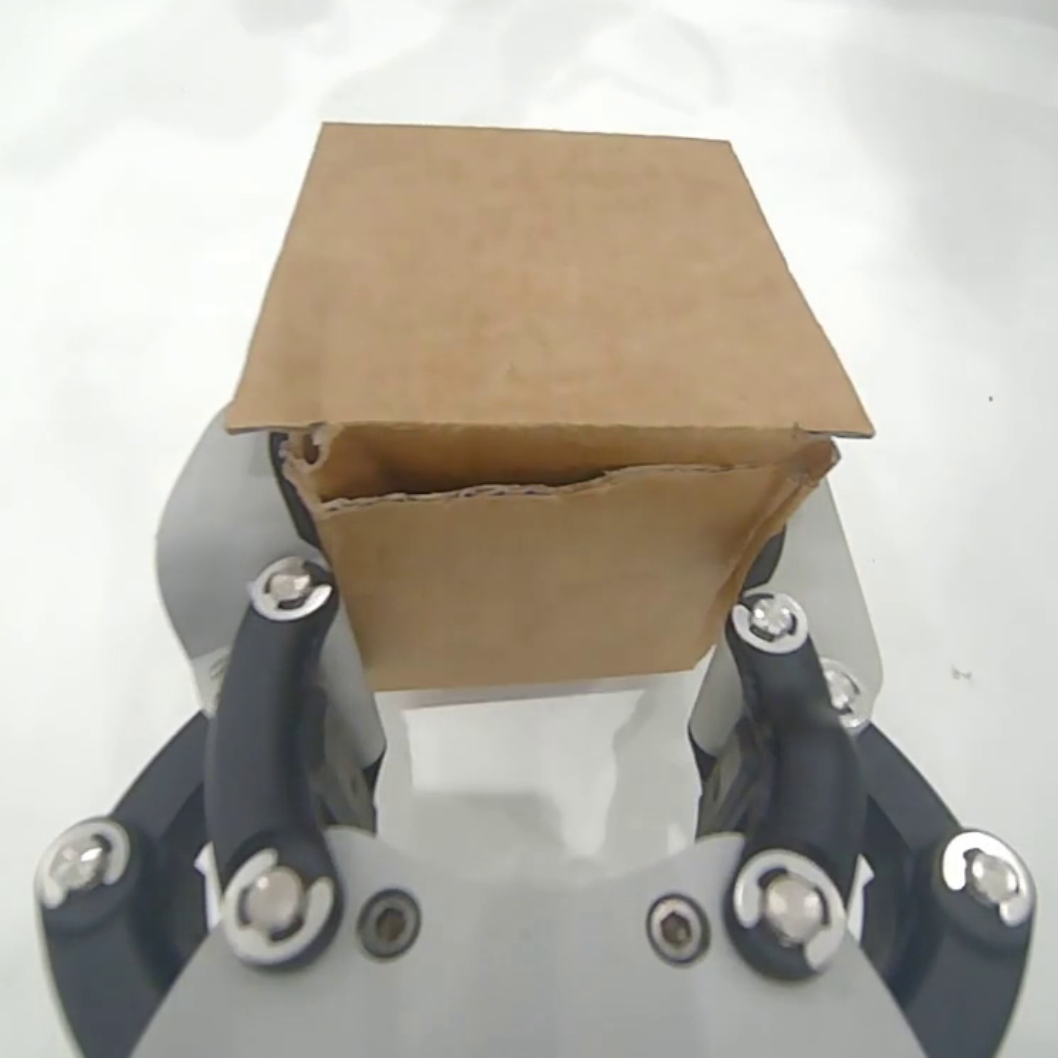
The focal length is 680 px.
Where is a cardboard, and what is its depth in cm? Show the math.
Pixel: (553, 372)
Edges: (229, 406), (861, 406)
Size in pixels = 861 − 229 = 632 px
True size ≈ 8.5 cm
Depth = focal length × true size / size in pixels = 680 × 8.5 / 632 = 9.1 cm
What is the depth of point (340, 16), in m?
0.28
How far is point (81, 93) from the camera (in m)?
0.24
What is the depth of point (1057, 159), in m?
0.28
